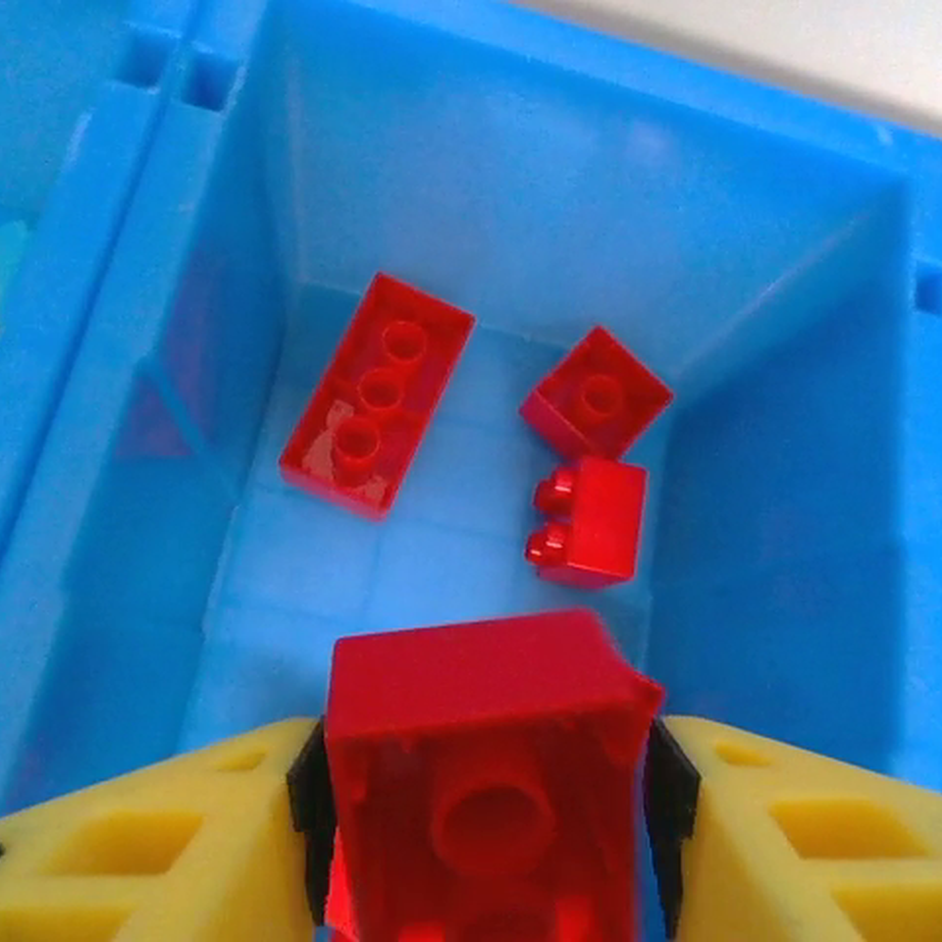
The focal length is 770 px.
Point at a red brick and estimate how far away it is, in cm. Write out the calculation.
Position in the image: (487, 776)
Edge pixels: (330, 776), (640, 776)
Size in the image = 640 − 330 = 310 px
Real size ≈ 3.3 cm
Distance = focal length × real size ÷ size in the image = 770 × 3.3 ÷ 310 = 8.2 cm
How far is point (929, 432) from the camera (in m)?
0.142
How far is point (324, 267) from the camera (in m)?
0.225
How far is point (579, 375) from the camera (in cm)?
22.9
